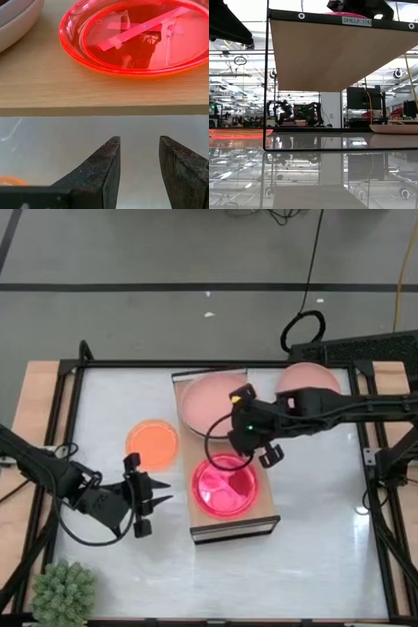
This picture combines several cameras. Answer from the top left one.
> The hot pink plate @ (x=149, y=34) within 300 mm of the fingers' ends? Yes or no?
Yes.
